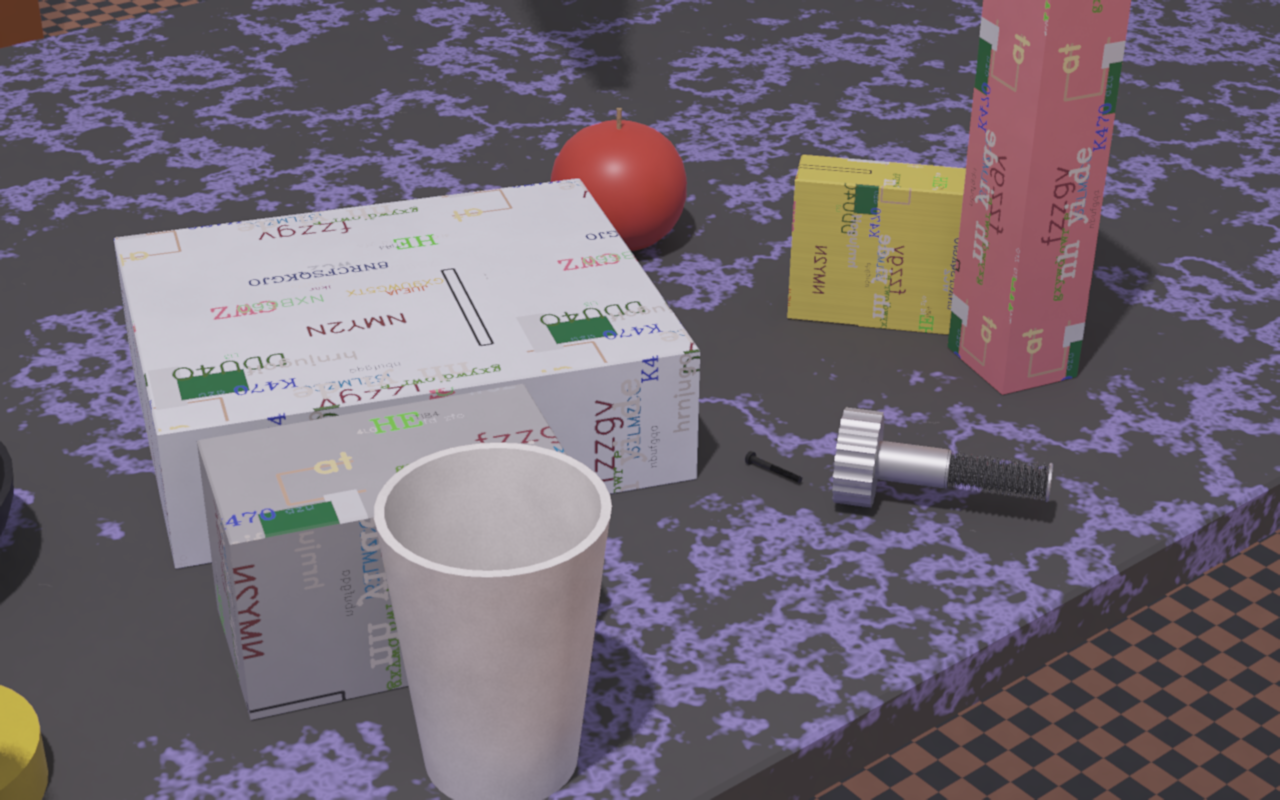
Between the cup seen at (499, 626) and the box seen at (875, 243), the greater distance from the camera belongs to the box.
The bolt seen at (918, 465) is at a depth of 30.9 in.
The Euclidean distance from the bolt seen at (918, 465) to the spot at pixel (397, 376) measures 8.2 in.
